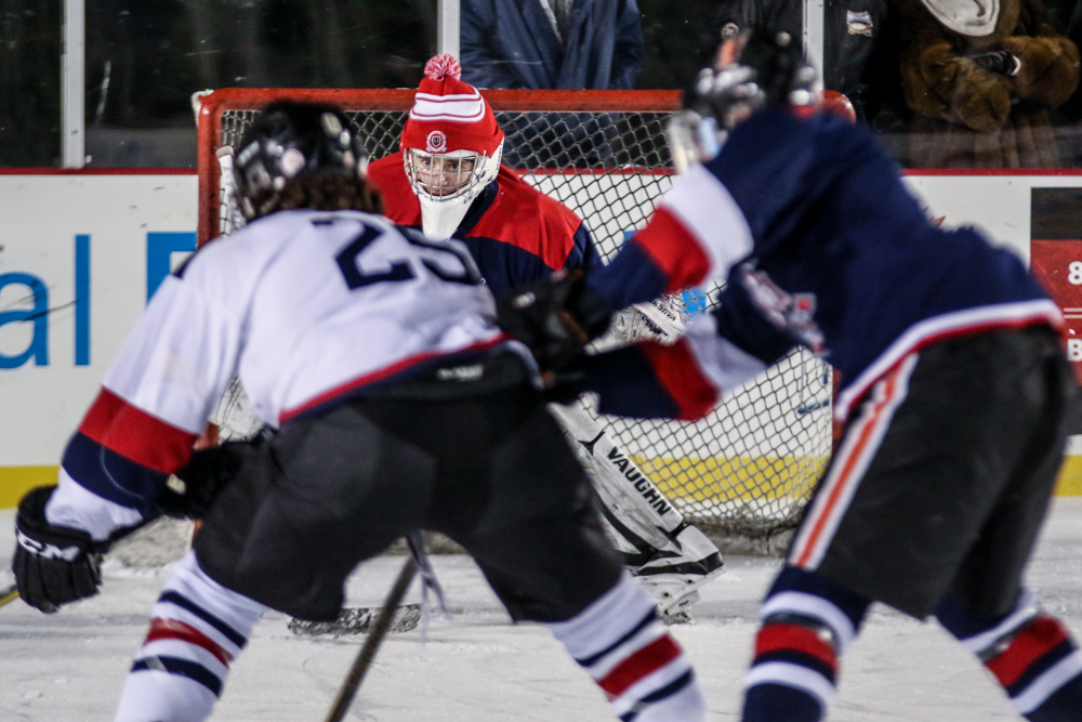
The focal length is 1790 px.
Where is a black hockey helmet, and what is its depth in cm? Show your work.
Location: (292, 152)
Edge pixels: (236, 180), (348, 125)
Apparent span = sqrt((348 - 236)^2 + (180 - 125)^2) = 125 px
Actual span ≈ 20.8 cm
Depth = focal length * actual span / apparent span = 1790 * 20.8 / 125 = 297.9 cm
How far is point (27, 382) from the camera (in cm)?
570.9
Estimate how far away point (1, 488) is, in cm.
575.0
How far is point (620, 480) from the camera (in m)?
4.69
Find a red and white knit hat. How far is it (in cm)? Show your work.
Location: (450, 114)
Edge pixels: (424, 66), (490, 157)
Apparent span = sqrt((490 - 424)^2 + (157 - 66)^2) = 112 px
Actual span ≈ 27.5 cm
Depth = focal length * actual span / apparent span = 1790 * 27.5 / 112 = 439.5 cm
